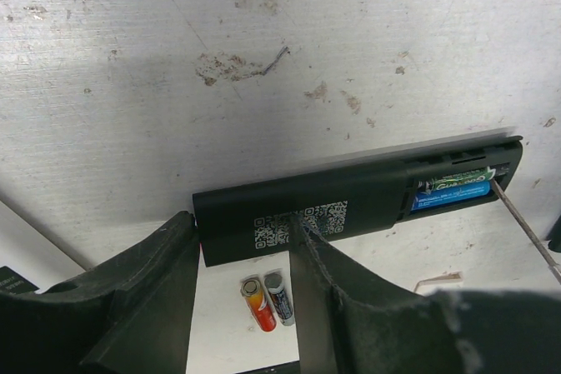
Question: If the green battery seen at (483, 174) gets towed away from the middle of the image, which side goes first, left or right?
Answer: right

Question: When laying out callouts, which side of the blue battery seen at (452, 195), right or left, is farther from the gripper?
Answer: right

